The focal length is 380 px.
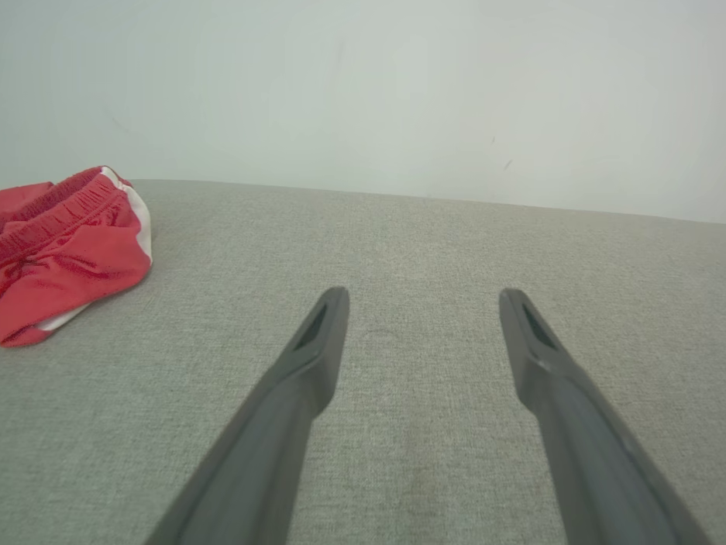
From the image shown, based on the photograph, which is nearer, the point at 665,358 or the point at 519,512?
the point at 519,512

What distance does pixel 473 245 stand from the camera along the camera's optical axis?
320 millimetres

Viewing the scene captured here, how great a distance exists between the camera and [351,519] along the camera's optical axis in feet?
0.50

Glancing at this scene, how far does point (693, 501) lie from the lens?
15.0 centimetres

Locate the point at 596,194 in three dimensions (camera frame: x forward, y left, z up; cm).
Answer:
(60.4, -40.5, 13.8)

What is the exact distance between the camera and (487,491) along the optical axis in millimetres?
156

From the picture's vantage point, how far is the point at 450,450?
17.1 cm

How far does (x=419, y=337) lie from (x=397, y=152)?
425 millimetres

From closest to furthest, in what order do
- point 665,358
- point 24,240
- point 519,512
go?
point 519,512
point 665,358
point 24,240

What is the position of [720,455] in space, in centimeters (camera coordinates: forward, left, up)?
(16.6, -19.0, -9.7)

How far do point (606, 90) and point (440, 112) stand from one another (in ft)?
0.83

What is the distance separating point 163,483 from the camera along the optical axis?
16.3 cm

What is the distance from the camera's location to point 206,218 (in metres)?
0.35

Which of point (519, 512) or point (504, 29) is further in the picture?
point (504, 29)

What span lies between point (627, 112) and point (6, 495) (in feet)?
2.48

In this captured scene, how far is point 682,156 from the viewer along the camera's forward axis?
22.09 inches

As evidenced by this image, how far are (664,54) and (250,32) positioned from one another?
58.3cm

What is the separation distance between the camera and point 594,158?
57.3 centimetres

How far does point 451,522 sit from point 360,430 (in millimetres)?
57

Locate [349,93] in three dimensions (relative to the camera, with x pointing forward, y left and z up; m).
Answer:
(0.543, 0.017, 0.254)

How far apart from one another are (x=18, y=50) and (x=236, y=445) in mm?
713

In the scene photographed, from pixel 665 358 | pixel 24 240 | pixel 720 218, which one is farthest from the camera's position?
pixel 720 218
